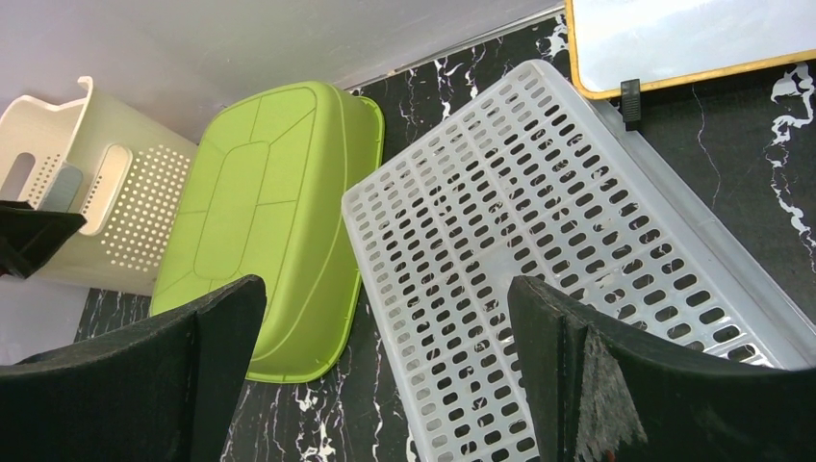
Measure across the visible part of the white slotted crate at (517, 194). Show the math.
Real size ≈ 25.0 cm
Edge pixels: (373, 312), (699, 203)
Size in the image = √((699 − 373)² + (312 − 203)²) = 344 px
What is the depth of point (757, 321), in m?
0.187
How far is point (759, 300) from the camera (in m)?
0.265
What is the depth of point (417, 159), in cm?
32.0
